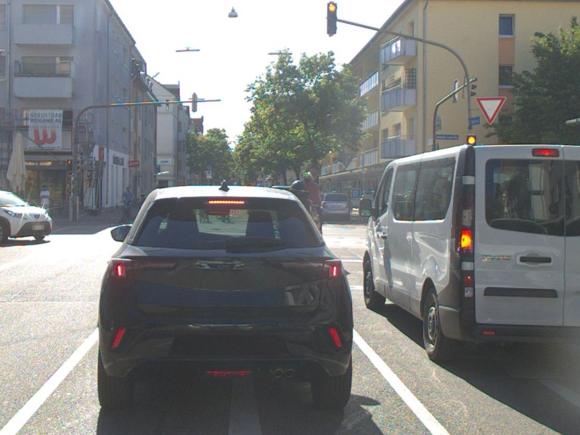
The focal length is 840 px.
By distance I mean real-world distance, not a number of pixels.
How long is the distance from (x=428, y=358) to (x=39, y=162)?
156 ft

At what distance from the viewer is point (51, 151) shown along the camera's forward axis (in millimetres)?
46742

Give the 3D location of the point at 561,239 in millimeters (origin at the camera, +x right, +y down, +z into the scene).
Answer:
(2295, 173, 7275)

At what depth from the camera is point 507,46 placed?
48665 mm

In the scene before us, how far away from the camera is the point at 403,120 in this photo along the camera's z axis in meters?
52.7

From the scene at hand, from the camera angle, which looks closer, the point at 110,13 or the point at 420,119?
the point at 420,119

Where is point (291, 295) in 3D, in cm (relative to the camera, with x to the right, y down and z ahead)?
(1, 48, 550)

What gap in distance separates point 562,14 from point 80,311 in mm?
44103

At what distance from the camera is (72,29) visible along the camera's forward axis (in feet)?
150

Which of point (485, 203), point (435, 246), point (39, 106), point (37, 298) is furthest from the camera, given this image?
point (39, 106)

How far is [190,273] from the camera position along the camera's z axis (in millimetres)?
5513

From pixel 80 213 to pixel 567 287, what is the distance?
36.4 m

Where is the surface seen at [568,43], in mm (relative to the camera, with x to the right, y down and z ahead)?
(15946, -9523, 48799)

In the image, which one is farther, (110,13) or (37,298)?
(110,13)

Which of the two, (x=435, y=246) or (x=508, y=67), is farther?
(x=508, y=67)

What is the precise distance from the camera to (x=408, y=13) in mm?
50884

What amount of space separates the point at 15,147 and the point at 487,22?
2712 centimetres

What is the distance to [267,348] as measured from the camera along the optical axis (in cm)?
537

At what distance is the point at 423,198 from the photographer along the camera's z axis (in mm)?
8797

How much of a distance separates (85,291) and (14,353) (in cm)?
473

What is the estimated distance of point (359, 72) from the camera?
237 feet

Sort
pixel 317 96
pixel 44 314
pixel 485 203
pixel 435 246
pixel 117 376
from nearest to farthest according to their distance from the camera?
pixel 117 376 < pixel 485 203 < pixel 435 246 < pixel 44 314 < pixel 317 96

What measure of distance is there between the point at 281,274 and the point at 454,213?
248cm
